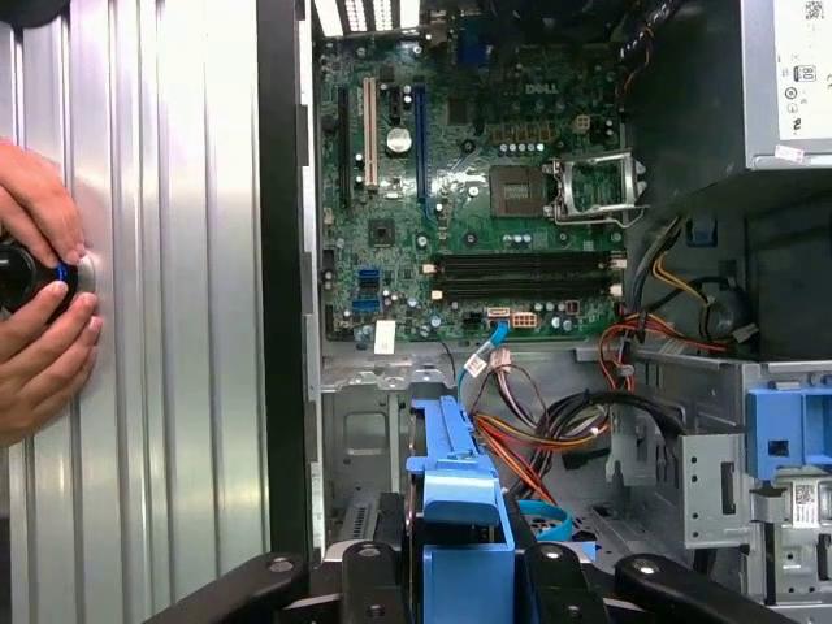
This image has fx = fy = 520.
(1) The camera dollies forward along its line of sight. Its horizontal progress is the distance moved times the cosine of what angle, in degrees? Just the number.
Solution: 89
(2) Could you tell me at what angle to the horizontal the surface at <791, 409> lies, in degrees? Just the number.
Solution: 2
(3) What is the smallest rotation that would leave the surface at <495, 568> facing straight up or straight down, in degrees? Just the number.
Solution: 11
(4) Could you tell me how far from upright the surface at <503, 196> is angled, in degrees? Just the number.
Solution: 85
